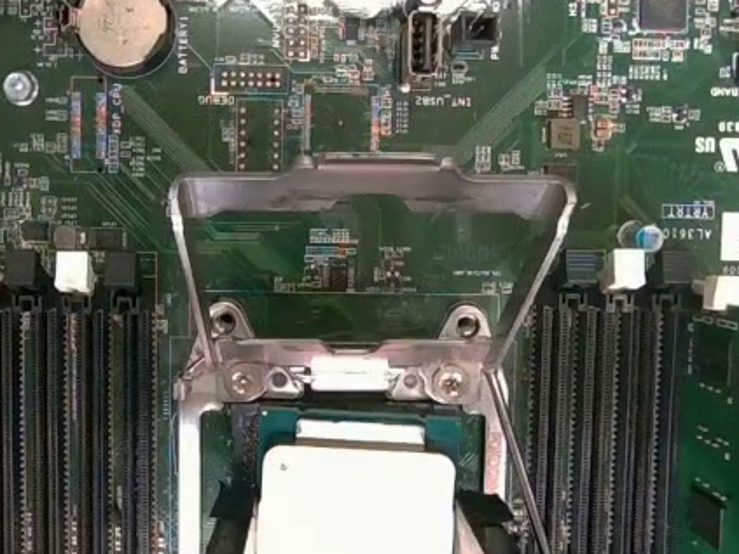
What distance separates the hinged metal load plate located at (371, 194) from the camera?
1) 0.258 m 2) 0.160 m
2
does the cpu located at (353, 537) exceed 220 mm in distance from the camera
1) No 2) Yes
1
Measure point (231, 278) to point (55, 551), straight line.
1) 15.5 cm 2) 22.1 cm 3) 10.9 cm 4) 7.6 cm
4
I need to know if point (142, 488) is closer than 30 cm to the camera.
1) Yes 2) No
1
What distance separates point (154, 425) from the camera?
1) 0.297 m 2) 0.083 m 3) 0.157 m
3
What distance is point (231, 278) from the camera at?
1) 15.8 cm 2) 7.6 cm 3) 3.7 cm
1
